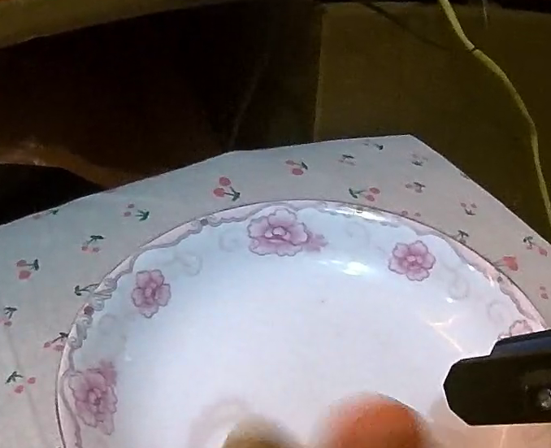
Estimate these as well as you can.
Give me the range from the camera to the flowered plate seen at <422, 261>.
25.5 centimeters
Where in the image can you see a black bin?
This photo doesn't show any black bin.
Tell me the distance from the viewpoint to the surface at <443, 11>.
36.3 centimeters
